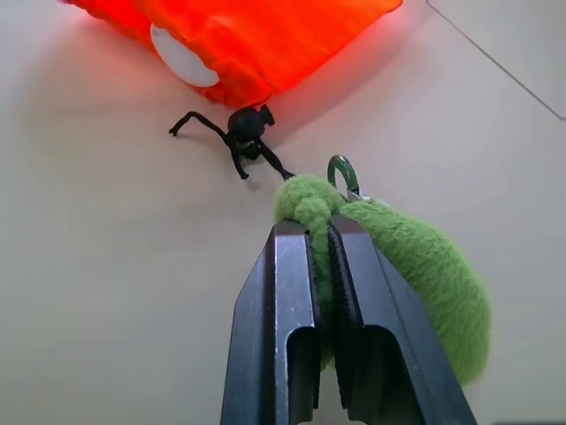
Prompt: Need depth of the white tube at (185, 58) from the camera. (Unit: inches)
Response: The camera is 6.6 in from the white tube at (185, 58).

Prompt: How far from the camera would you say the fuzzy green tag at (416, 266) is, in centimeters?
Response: Maybe 8.9 cm.

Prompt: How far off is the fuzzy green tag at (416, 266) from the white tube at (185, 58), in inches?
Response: Straight line: 5.6 in.

